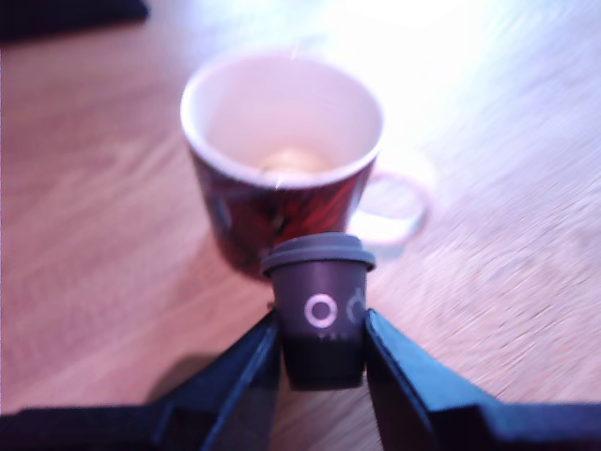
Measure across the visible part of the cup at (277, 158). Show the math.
Physical size ≈ 7.3 cm
Edge pixels: (197, 175), (379, 137)
Size in pixels = √((379 − 197)² + (175 − 137)²) = 186 px
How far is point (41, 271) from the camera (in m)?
0.205
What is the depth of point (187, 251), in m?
0.219
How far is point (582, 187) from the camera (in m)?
0.275
